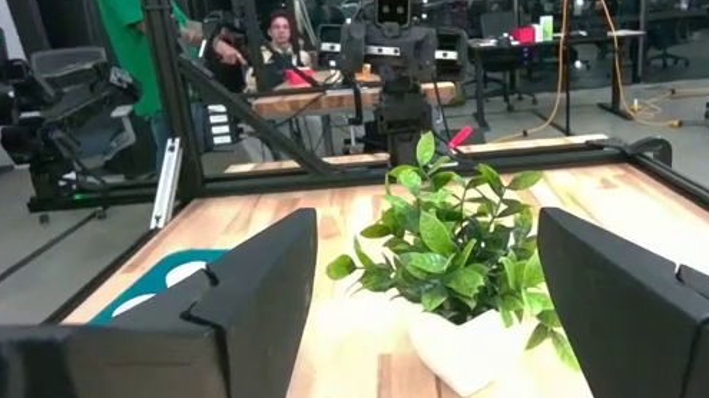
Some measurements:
[request] Alignment to the plant, two components please: lateral and vertical. Tell me briefly.
[reply] I'd say 32 millimeters right and 112 millimeters down.
[request] In the image from the wrist camera, what shift lines the gripper up on the white pot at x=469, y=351? Tell me briefly.
[reply] Just 41 millimeters right and 185 millimeters down.
[request] Along the gripper's axis, how far is the plant ahead of the jaws? Tell me briefly.
[reply] Around 153 millimeters to go.
[request] How far does the hand need to go straight ahead to be even with the white pot? Tell me briefly.
[reply] Roughly 160 millimeters ahead of the tips.
